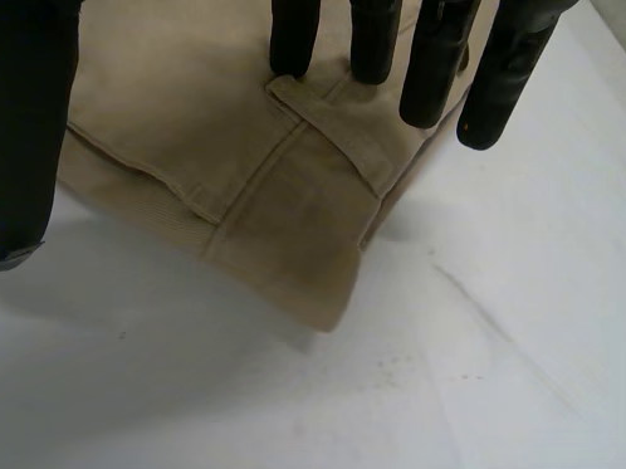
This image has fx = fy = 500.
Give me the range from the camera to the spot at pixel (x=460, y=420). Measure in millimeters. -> 168 millimeters, roughly.
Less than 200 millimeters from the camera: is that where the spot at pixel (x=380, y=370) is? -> yes
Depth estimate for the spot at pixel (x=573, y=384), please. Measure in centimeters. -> Around 21.2 centimeters.
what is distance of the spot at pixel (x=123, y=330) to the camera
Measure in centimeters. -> 12.3 centimeters, roughly.
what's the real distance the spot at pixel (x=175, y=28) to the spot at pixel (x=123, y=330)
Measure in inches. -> The distance is about 4.8 inches.
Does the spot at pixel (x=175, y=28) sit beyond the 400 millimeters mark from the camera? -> no
